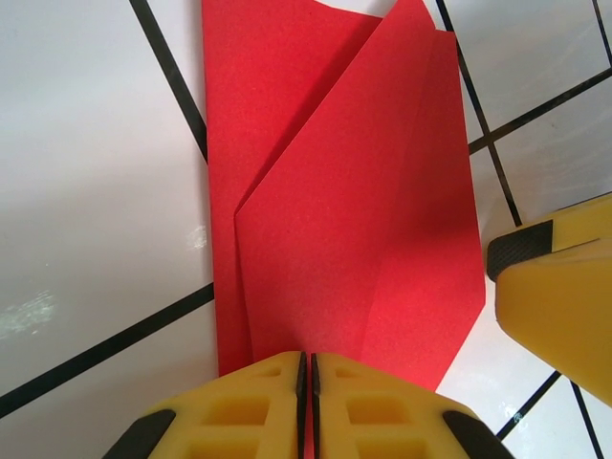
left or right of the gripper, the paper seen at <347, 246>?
right
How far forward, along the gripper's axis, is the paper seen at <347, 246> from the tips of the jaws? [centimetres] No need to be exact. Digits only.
3
